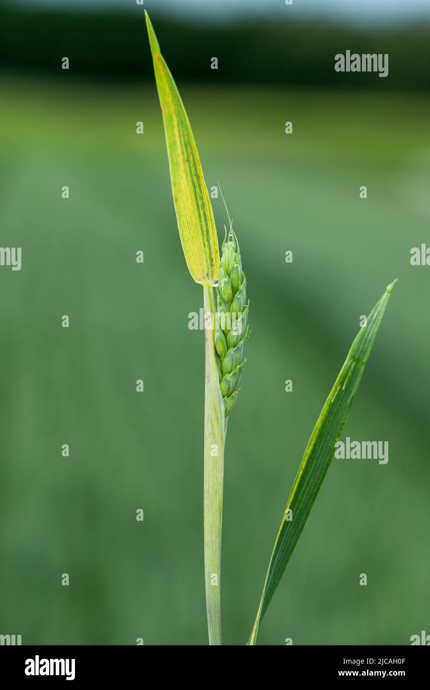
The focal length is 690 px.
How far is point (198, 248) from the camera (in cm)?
27.2
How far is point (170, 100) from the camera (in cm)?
24.4
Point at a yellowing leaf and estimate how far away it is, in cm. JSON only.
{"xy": [186, 177], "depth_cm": 25.7}
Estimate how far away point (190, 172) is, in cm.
25.6
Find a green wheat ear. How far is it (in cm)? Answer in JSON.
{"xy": [231, 318], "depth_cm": 27.3}
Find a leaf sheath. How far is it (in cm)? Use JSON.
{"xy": [214, 476], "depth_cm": 27.4}
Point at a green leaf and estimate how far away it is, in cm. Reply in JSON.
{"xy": [320, 454], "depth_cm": 27.7}
